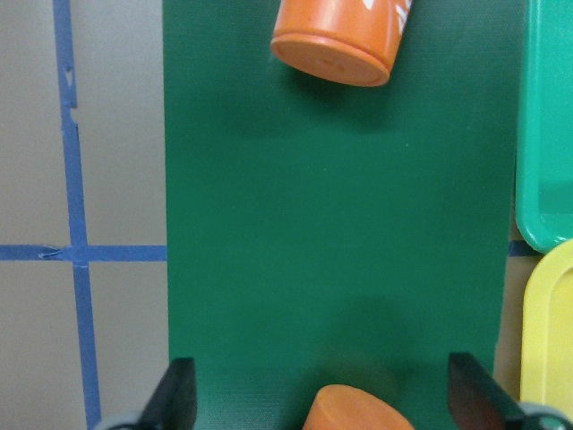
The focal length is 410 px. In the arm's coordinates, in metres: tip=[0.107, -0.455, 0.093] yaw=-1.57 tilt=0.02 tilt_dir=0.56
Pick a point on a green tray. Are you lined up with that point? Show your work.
Green tray: pixel (543, 199)
Where the gripper would land: (316, 341)
Offset right in the picture ≈ 0.139 m
Offset up in the picture ≈ 0.059 m
Picture right, in the arm's axes = (cos(yaw), sin(yaw)) = (cos(-1.57), sin(-1.57)) = (0.001, -1.000)
Picture up, in the arm's axes = (-sin(yaw), cos(yaw)) = (1.000, 0.001)
Move = offset right × picture right + offset up × picture up = 0.139 × (0.001, -1.000) + 0.059 × (1.000, 0.001) = (0.059, -0.139) m
Target = tip + move = (0.107, -0.455) + (0.059, -0.139) = (0.166, -0.594) m
Length of the move = √(0.059² + (-0.139)²) = 0.151 m
Lined up (within 0.02 m)? 0.151 ≥ 0.02, so no
